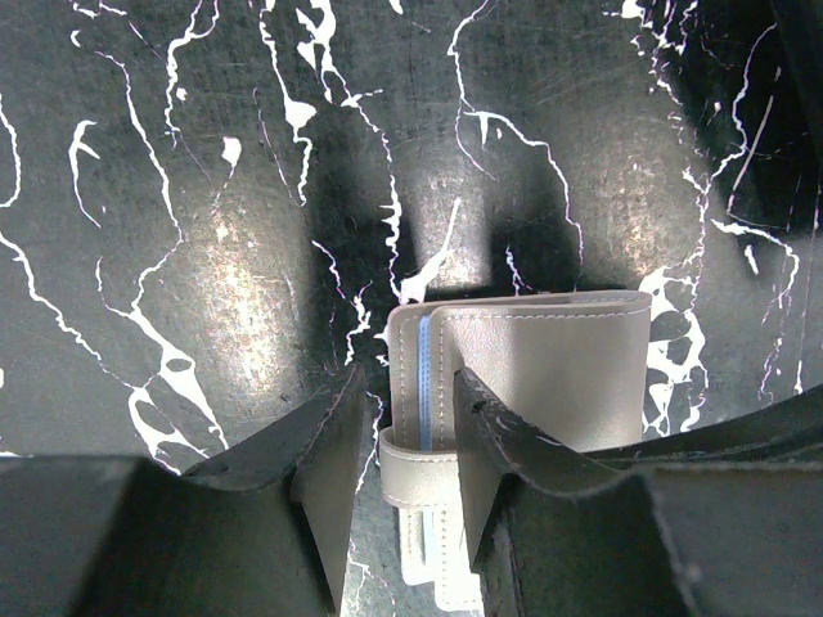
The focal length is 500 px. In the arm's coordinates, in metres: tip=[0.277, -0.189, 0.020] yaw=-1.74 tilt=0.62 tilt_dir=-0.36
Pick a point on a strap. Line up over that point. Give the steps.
Strap: pixel (421, 481)
Where the gripper would land: (403, 368)
Error right in the picture ~ 0.005 m
Error up in the picture ~ -0.035 m
Picture right, in the arm's axes = (cos(yaw), sin(yaw)) = (cos(-1.74), sin(-1.74)) = (-0.168, -0.986)
Picture up, in the arm's axes = (-sin(yaw), cos(yaw)) = (0.986, -0.168)
Move = error right * picture right + error up * picture up = 0.005 * (-0.168, -0.986) + (-0.035) * (0.986, -0.168) = (-0.035, 0.001) m
Target = tip + move = (0.277, -0.189) + (-0.035, 0.001) = (0.242, -0.188) m
Length of the move = sqrt((-0.035)**2 + 0.001**2) = 0.035 m
Lined up already (within 0.02 m)? 0.035 >= 0.02, so no
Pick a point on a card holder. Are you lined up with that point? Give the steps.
Card holder: pixel (561, 356)
Where the gripper would land: (403, 368)
Error right in the picture ~ 0.047 m
Error up in the picture ~ 0.006 m
Picture right, in the arm's axes = (cos(yaw), sin(yaw)) = (cos(-1.74), sin(-1.74)) = (-0.168, -0.986)
Picture up, in the arm's axes = (-sin(yaw), cos(yaw)) = (0.986, -0.168)
Move = error right * picture right + error up * picture up = 0.047 * (-0.168, -0.986) + 0.006 * (0.986, -0.168) = (-0.002, -0.047) m
Target = tip + move = (0.277, -0.189) + (-0.002, -0.047) = (0.275, -0.236) m
Length of the move = sqrt((-0.002)**2 + (-0.047)**2) = 0.047 m
Lined up (within 0.02 m)? 0.047 >= 0.02, so no
